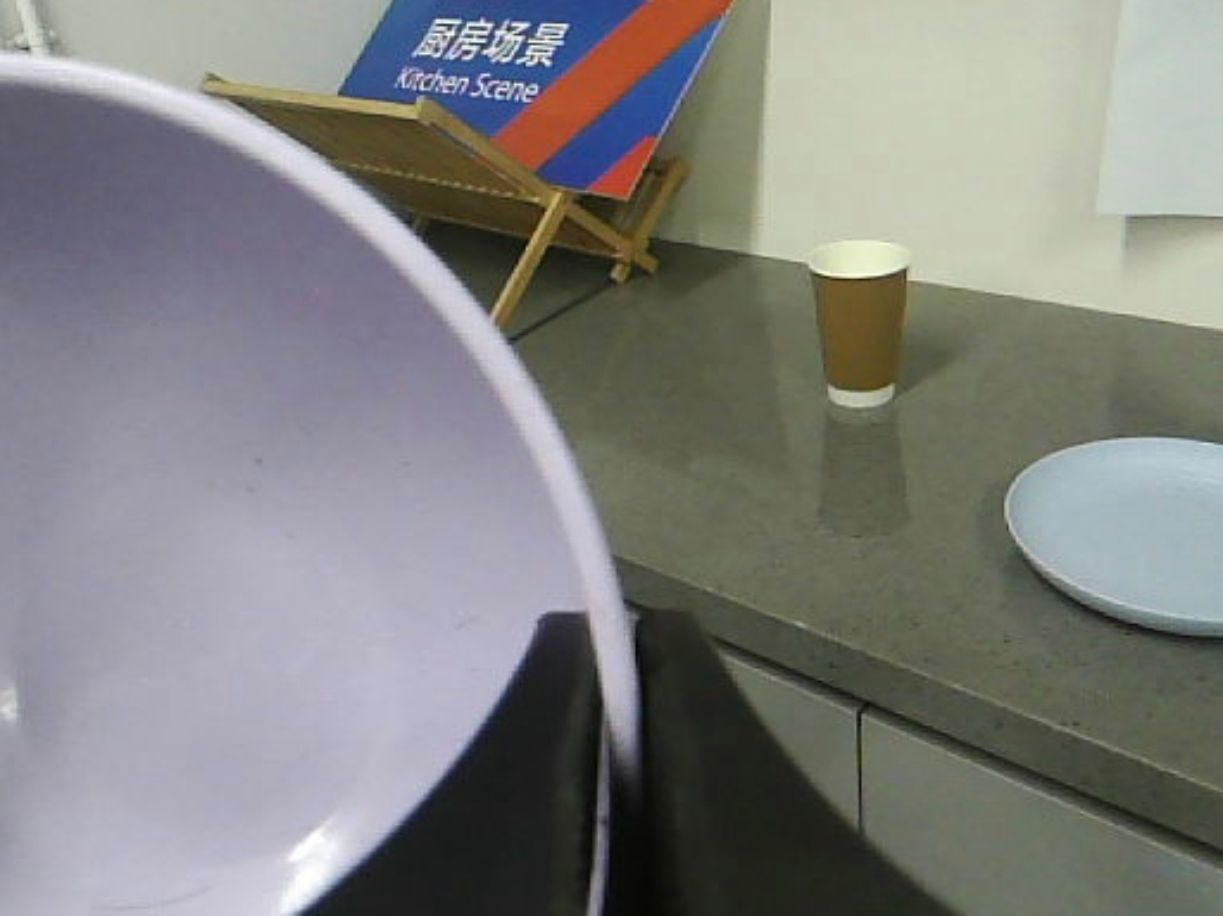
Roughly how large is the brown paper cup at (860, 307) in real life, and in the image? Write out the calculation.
Actual size ≈ 14.7 cm
Opposite edges: (860, 241), (860, 405)
Size in pixels = 405 - 241 = 164 px
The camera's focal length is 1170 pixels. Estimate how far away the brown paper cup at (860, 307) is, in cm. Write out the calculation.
Depth = focal length · actual size / size in pixels = 1170 · 14.7 / 164 = 104.9 cm
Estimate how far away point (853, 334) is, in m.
1.009
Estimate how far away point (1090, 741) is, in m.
0.661
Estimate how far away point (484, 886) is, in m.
0.070
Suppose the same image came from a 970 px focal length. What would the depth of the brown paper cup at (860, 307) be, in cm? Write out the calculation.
Depth = focal length · actual size / size in pixels = 970 · 14.7 / 164 = 86.9 cm
